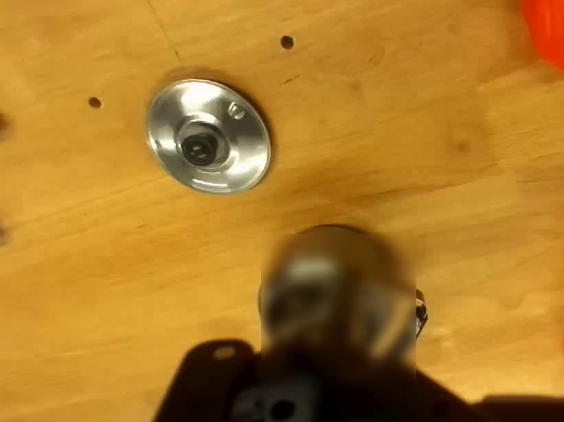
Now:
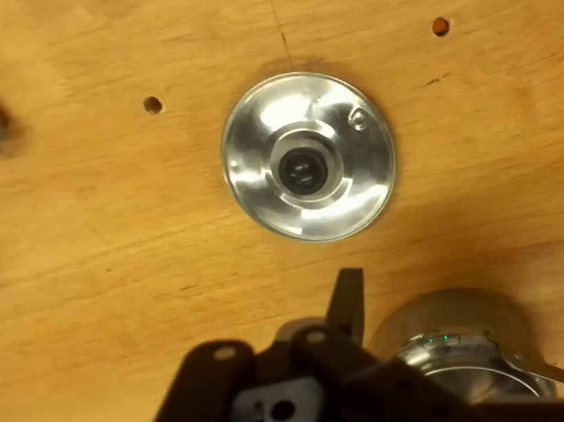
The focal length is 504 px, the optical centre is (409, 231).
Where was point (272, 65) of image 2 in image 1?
[172, 73]
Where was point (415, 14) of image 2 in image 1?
[267, 34]
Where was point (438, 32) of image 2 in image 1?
[286, 46]
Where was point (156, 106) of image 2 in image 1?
[97, 103]
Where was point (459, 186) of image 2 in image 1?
[320, 153]
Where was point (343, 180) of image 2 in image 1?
[232, 153]
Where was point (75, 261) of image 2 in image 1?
[61, 210]
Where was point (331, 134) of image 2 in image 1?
[217, 122]
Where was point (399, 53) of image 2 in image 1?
[260, 62]
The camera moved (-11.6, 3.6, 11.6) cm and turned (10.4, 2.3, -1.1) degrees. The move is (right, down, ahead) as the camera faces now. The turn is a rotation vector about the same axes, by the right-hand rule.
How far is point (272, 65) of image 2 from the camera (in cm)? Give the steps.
Match in image 1: (172, 73)
Lens distortion: small
With the camera's turn undone = (172, 73) rotated by (-10.4, -2.3, 1.1) degrees = (159, 162)
Parallax in x = 159 - 272 = -113 px
Pixels from centre = 159 - 409 = -250 px
Depth = (focal length × move right - pixels from centre × move ahead) / parallax = (504 × (-11.6) - (-250) × 11.6) / (-113) = (-5846.4 - (-2900)) / (-113) = -2946.4 / (-113) = 26.1 cm
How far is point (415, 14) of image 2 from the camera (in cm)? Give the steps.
Match in image 1: (267, 34)
Lens distortion: small
With the camera's turn undone = (267, 34) rotated by (-10.4, -2.3, 1.1) degrees = (256, 129)
Parallax in x = 256 - 415 = -159 px
Pixels from centre = 256 - 409 = -153 px
Depth = (focal length × move right - pixels from centre × move ahead) / parallax = (504 × (-11.6) - (-153) × 11.6) / (-159) = (-5846.4 - (-1774.8)) / (-159) = -4071.6 / (-159) = 25.6 cm
